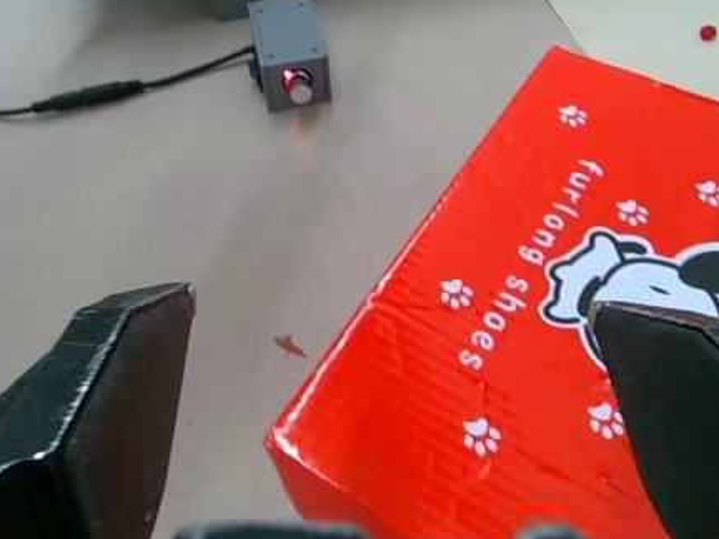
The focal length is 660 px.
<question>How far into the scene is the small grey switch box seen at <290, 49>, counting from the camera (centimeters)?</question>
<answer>36.1 centimeters</answer>
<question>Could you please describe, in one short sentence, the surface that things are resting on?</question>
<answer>Things are resting on a plain, light grey-beige surface.</answer>
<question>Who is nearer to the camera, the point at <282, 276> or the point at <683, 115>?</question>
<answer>The point at <683, 115></answer>
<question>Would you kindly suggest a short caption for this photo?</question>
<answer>Gripper above a red cartoon-dog box</answer>
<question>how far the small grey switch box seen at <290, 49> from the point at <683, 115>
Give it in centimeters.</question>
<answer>20.3 centimeters</answer>
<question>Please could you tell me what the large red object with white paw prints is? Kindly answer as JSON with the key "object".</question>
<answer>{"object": "shoe box"}</answer>
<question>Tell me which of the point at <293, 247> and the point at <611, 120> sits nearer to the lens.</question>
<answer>The point at <611, 120></answer>
